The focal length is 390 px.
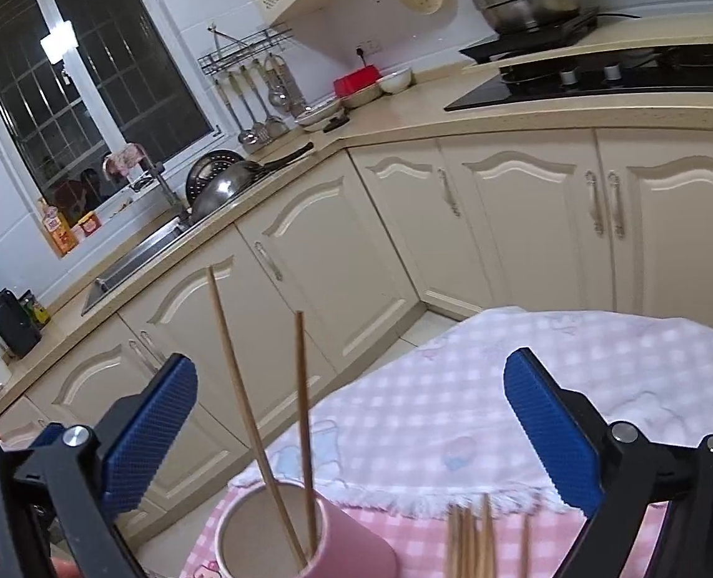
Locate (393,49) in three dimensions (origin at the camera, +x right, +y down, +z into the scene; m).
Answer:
(0.166, -1.028, 1.431)

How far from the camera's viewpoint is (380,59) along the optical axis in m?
1.53

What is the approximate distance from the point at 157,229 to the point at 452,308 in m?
1.20

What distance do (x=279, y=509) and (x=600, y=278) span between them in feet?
2.61

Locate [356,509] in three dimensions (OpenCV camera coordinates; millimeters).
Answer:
(1, 190, 292)

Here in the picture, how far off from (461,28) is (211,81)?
3.434ft

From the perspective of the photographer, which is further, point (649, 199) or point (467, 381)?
point (649, 199)

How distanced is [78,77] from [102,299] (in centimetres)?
102.4

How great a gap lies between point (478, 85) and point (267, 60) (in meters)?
1.02

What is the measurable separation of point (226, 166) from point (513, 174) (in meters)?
0.98

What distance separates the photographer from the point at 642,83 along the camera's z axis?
474 millimetres

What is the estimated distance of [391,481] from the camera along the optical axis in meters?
0.30

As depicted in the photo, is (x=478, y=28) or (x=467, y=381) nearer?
(x=467, y=381)

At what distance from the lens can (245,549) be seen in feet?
0.68

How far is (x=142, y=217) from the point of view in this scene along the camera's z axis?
4.569ft

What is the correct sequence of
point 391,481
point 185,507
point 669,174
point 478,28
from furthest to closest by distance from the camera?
point 185,507 → point 478,28 → point 669,174 → point 391,481

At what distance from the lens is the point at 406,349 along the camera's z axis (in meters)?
1.44

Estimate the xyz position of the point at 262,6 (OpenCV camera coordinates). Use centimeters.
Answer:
(-42.3, -124.6, 134.2)

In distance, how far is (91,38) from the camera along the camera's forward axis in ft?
3.60

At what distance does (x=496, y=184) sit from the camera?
2.665ft

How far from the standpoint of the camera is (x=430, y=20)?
3.897ft

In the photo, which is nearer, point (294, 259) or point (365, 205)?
point (294, 259)

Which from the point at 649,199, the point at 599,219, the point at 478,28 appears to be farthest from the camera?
the point at 478,28
